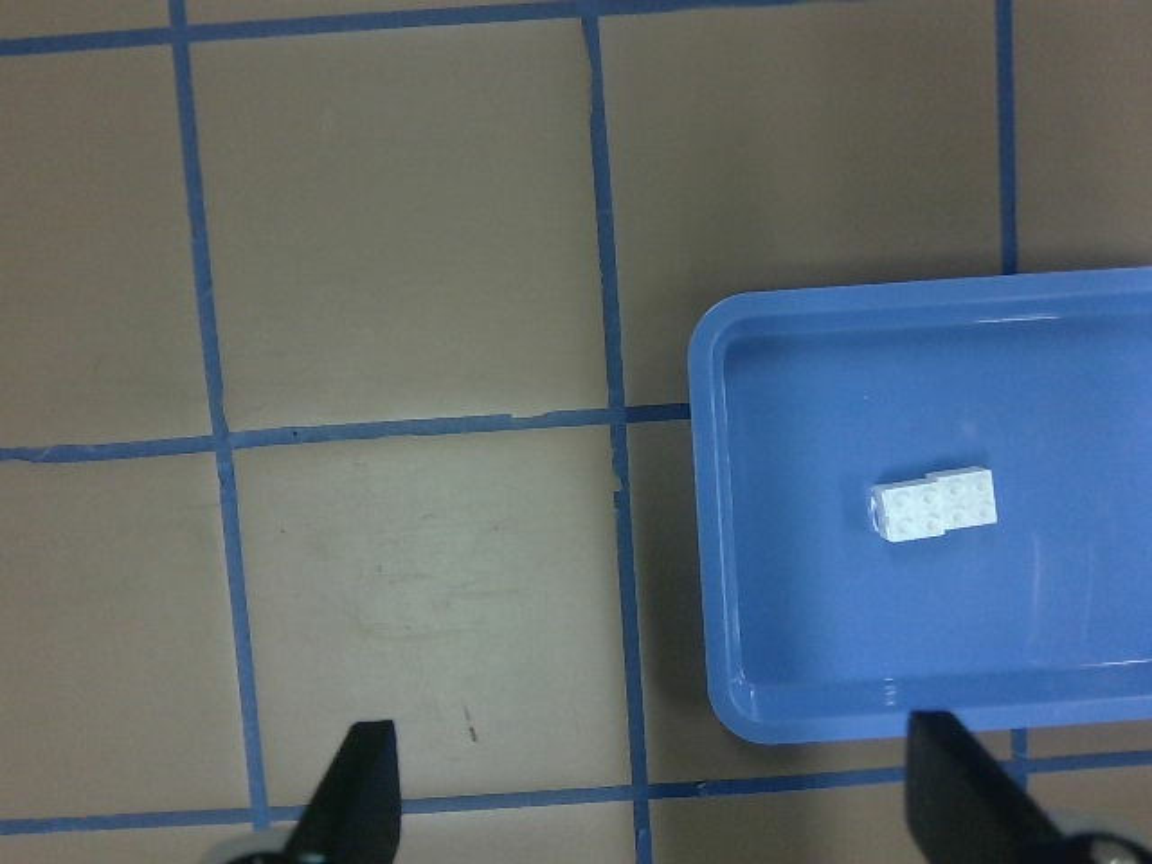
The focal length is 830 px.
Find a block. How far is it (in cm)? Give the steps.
Position in the image: (931, 506)
Edge pixels: (873, 517), (992, 493)
Apparent size = sqrt((992 - 873)^2 + (517 - 493)^2) = 121 px
Physical size: about 6.9 cm
Depth = focal length * physical size / apparent size = 830 * 6.9 / 121 = 47.3 cm
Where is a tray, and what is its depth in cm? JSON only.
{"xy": [1080, 666], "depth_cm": 52.1}
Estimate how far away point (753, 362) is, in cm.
50.6
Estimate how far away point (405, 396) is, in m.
0.51
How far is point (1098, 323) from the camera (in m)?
0.50
